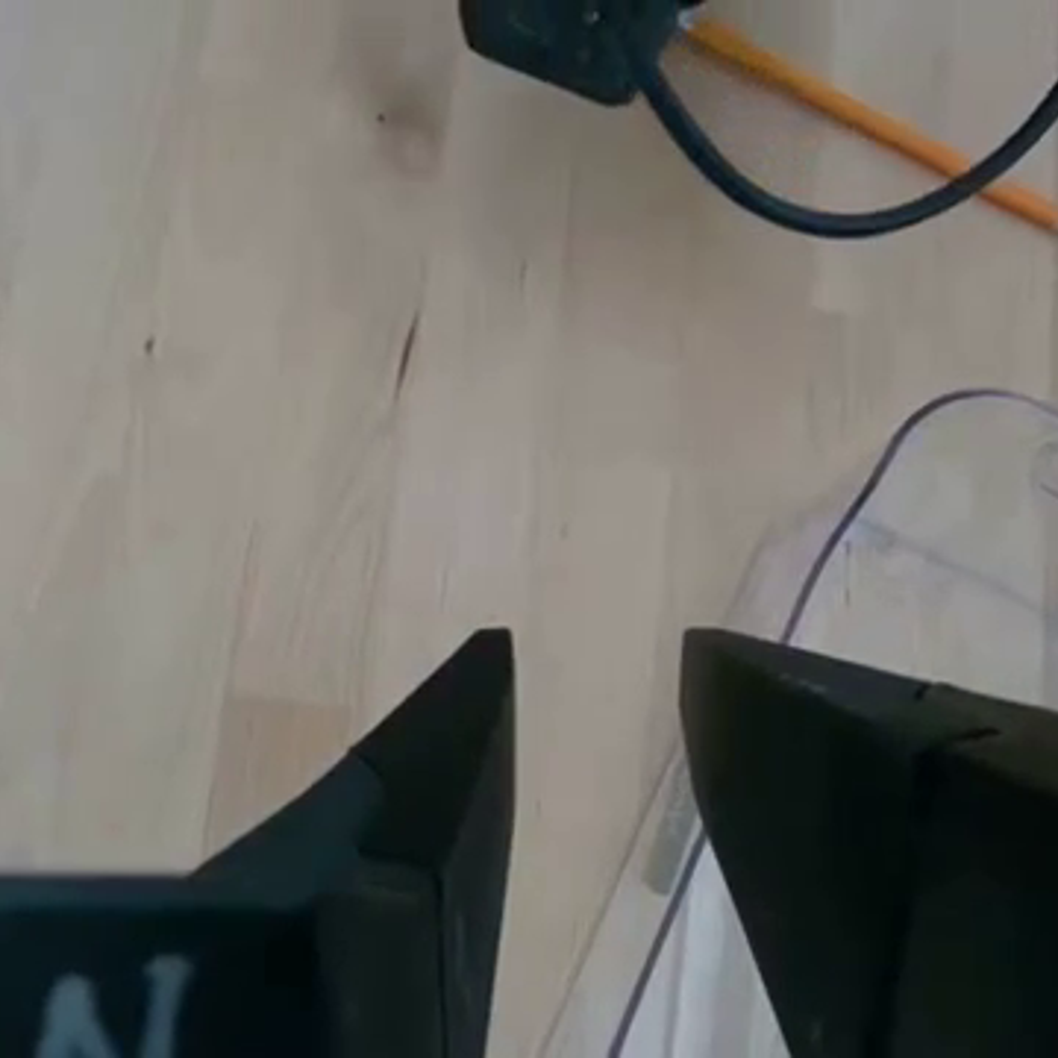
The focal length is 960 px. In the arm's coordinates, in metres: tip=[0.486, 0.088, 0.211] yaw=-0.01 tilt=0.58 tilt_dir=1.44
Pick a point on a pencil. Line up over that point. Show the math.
Pencil: pixel (724, 45)
Where the gripper would land: (477, 719)
Gap right in the image ≈ 0.090 m
Gap up in the image ≈ 0.252 m
Image right, in the arm's axes = (cos(yaw), sin(yaw)) = (cos(-0.01), sin(-0.01)) = (1.000, -0.010)
Image up, in the arm's axes = (-sin(yaw), cos(yaw)) = (0.010, 1.000)
Move = gap right × image right + gap up × image up = 0.090 × (1.000, -0.010) + 0.252 × (0.010, 1.000) = (0.093, 0.251) m
Target = tip + move = (0.486, 0.088) + (0.093, 0.251) = (0.579, 0.339) m
Distance to move = √(0.093² + 0.251²) = 0.268 m
Lined up to begin with (within 0.02 m)? 0.268 ≥ 0.02, so no
